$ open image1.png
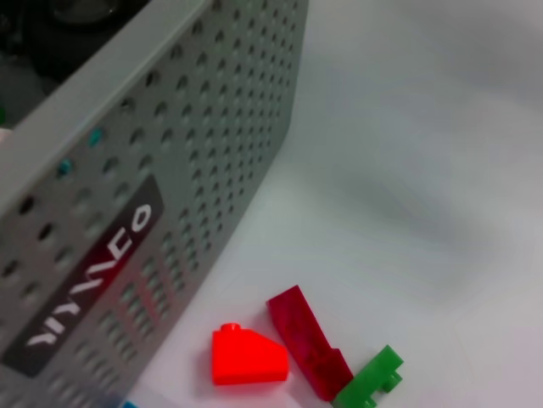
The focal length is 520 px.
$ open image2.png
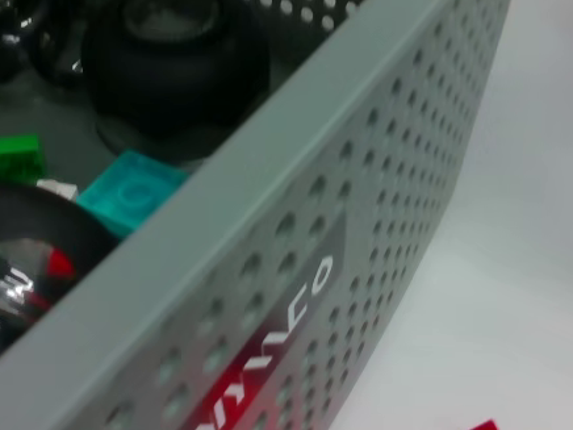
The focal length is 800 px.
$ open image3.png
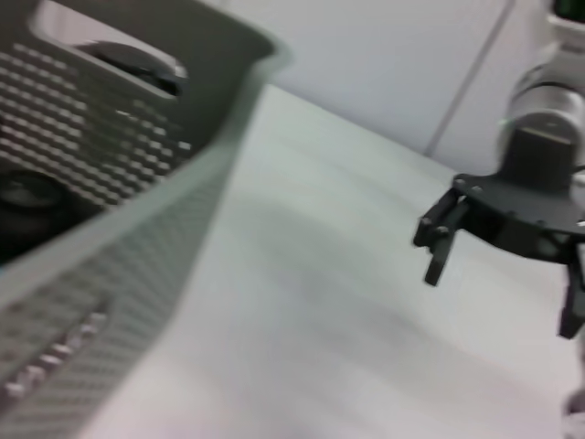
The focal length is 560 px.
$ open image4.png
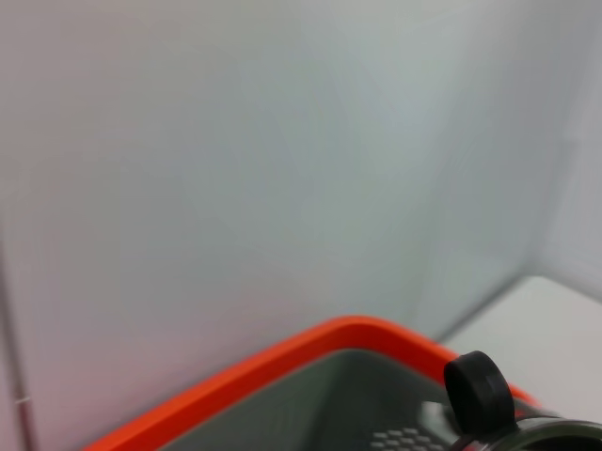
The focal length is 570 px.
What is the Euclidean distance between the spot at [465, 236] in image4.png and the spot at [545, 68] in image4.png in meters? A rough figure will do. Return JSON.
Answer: {"answer_m": 0.20}
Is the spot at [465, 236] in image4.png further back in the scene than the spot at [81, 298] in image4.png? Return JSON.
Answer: {"answer": true}
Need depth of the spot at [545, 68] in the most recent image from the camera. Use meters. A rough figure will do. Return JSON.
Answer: {"answer_m": 0.61}
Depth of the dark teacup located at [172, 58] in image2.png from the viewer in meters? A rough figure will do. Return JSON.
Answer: {"answer_m": 0.29}
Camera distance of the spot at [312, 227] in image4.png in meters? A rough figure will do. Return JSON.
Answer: {"answer_m": 0.42}
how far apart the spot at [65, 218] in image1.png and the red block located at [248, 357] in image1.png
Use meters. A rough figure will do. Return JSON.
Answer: {"answer_m": 0.12}
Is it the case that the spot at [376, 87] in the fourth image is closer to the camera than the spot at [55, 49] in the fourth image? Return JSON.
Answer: {"answer": false}
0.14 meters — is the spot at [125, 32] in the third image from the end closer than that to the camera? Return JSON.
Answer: {"answer": false}
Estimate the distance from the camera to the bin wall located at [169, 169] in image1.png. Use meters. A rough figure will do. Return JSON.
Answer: {"answer_m": 0.15}
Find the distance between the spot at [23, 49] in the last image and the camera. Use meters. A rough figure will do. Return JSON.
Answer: {"answer_m": 0.22}
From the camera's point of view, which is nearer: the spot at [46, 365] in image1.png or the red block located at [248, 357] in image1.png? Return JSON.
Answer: {"answer": "spot at [46, 365] in image1.png"}
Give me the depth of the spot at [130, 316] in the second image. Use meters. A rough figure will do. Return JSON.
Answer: {"answer_m": 0.08}
